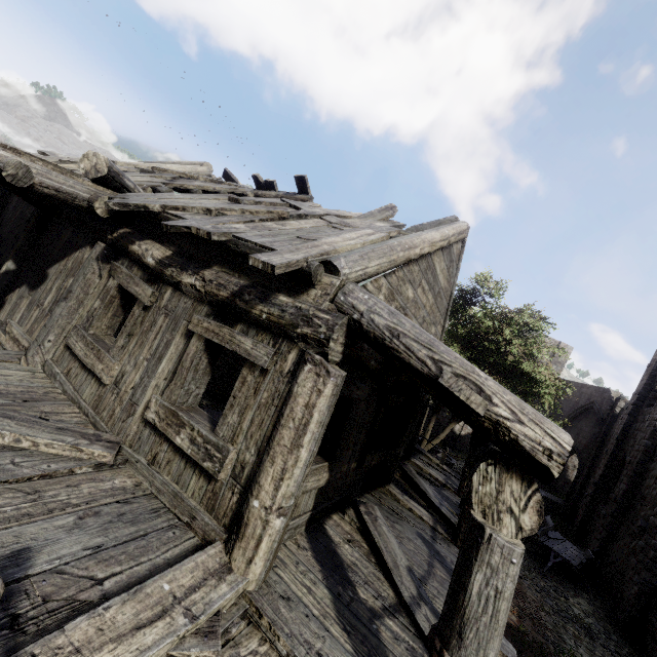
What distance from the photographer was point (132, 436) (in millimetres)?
4137

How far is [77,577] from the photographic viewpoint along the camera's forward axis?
8.21 feet

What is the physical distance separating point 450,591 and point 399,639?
1.57 meters

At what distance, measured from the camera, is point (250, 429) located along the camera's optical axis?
3521mm

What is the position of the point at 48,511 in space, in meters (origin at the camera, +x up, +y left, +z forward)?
(-1.64, 2.50, 2.93)

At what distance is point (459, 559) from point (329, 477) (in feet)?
7.36

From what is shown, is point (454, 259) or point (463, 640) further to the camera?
point (454, 259)

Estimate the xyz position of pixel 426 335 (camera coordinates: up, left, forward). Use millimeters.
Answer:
(-64, -946, 3170)

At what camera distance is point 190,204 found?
15.9ft

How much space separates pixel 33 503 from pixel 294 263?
3217 mm

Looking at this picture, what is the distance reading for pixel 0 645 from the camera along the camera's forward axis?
77.4 inches

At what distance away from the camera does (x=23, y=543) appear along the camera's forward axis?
2574 mm

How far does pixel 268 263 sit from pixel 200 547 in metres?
2.91

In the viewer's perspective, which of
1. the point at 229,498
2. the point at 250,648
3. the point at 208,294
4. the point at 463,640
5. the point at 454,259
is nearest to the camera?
the point at 463,640

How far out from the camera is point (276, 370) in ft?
11.8

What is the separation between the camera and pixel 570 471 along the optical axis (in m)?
30.8

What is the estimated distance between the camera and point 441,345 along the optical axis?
3111 mm

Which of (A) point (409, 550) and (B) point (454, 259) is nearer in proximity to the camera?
(A) point (409, 550)

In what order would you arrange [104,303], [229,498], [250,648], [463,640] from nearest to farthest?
1. [463,640]
2. [250,648]
3. [229,498]
4. [104,303]

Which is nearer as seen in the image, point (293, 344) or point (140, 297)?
point (293, 344)

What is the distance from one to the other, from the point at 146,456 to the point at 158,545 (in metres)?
1.19

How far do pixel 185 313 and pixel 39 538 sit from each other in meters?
2.64

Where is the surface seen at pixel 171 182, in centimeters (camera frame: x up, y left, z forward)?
(335, 358, 752)
